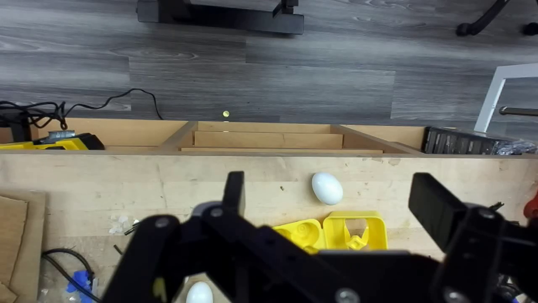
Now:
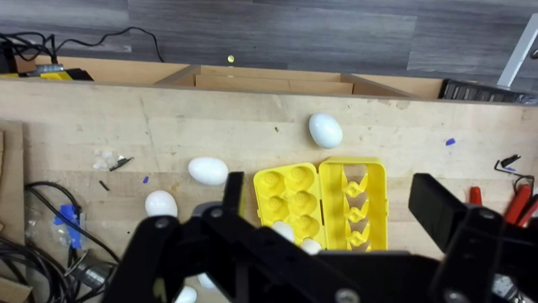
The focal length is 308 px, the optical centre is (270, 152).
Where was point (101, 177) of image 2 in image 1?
[116, 242]
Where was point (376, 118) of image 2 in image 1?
[372, 174]
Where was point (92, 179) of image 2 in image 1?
[107, 244]
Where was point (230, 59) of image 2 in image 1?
[225, 114]
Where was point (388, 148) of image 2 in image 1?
[384, 201]
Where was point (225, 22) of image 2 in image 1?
[220, 80]
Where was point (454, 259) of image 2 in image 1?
on the gripper
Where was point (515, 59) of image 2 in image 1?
[488, 106]
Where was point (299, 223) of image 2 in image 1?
hidden
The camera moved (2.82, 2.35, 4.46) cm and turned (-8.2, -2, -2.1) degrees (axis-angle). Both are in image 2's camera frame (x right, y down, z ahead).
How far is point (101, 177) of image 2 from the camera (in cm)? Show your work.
Match in image 1: (116, 242)
Lens distortion: small
Without the rotation = (116, 242) rotated by (8.2, 2, 2.1) degrees = (131, 190)
Parallax in x = 131 - 101 = 30 px
Pixels from centre = 131 - 270 = -139 px
Depth = (focal length × move right - pixels from centre × move ahead) / parallax = (308 × 2.82 - (-139) × 4.46) / 30 = (868.56 - (-619.94)) / 30 = 1488.5 / 30 = 49.6 cm
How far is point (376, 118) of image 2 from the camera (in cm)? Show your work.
Match in image 1: (372, 174)
Lens distortion: small
Without the rotation = (372, 174) rotated by (8.2, 2, 2.1) degrees = (384, 134)
Parallax in y = 134 - 118 = 16 px
Pixels from centre = 134 - 152 = -18 px
Depth = (focal length × move down - pixels from centre × move ahead) / parallax = (308 × 2.35 - (-18) × 4.46) / 16 = (723.8 - (-80.28)) / 16 = 804.08 / 16 = 50.3 cm
